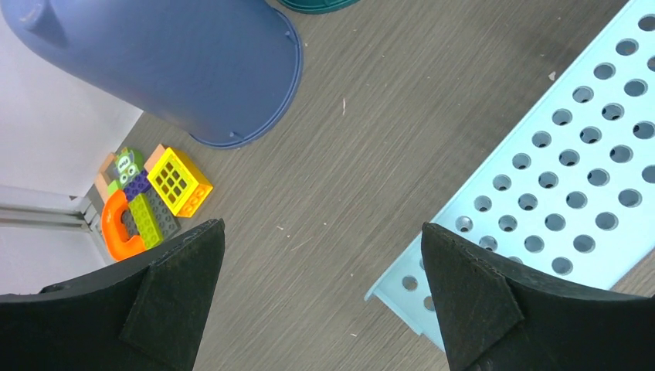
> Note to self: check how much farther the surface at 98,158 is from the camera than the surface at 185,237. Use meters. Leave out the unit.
0.515
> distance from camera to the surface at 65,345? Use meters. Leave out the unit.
0.059
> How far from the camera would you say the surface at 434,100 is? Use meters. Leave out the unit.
0.404
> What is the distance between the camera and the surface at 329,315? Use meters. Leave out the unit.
0.411
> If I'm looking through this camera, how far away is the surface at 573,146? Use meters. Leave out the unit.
0.167
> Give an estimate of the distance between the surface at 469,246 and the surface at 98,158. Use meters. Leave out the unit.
0.717
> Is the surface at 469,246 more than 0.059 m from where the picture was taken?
Yep.
